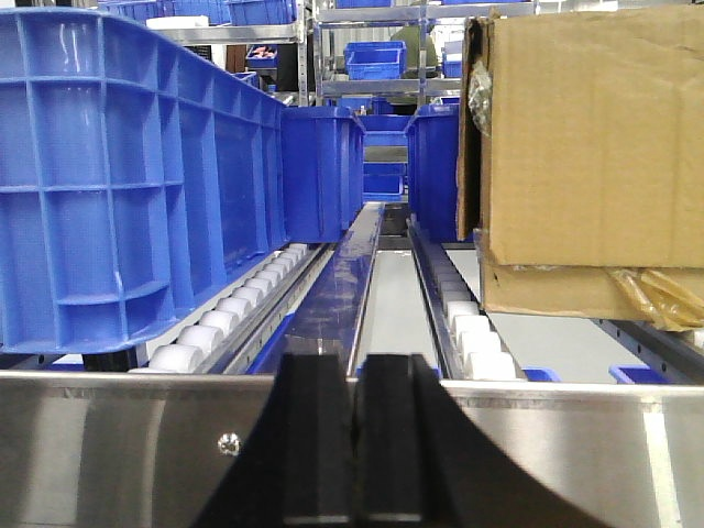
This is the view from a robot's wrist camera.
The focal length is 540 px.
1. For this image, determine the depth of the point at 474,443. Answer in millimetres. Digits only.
82
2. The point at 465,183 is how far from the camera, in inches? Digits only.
14.8
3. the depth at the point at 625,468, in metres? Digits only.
0.179
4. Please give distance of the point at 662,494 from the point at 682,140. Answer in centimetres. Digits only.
23.0
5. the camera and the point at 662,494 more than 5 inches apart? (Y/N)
Y.
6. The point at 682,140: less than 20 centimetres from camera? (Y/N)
N.
